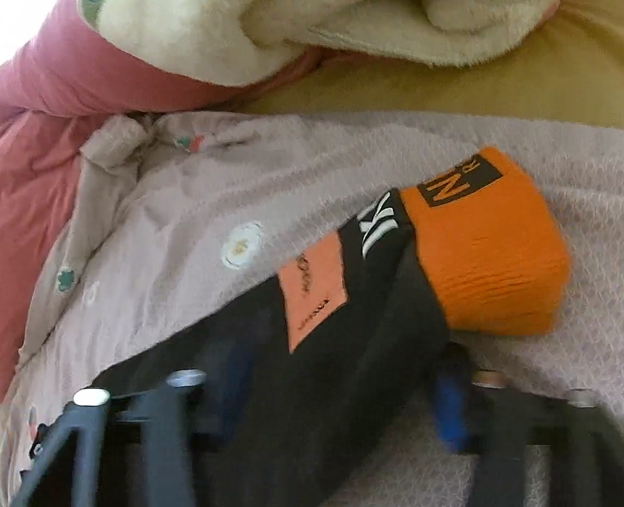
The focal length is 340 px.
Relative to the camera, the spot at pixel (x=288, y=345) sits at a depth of 144 millimeters.
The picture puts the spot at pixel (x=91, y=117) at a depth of 366 millimeters.
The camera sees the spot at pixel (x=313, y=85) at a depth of 286 millimeters.
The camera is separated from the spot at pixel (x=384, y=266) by 119 millimeters.
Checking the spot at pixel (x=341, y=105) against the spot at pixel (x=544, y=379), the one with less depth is the spot at pixel (x=544, y=379).
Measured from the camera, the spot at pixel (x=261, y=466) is 121 millimeters away.
